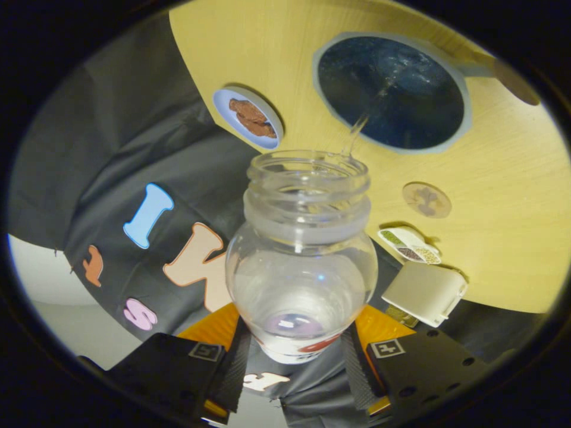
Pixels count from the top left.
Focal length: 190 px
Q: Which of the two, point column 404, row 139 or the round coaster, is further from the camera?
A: The round coaster, by depth.
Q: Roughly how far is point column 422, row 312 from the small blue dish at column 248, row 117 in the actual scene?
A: Roughly 25.1 inches.
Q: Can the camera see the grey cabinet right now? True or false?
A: False.
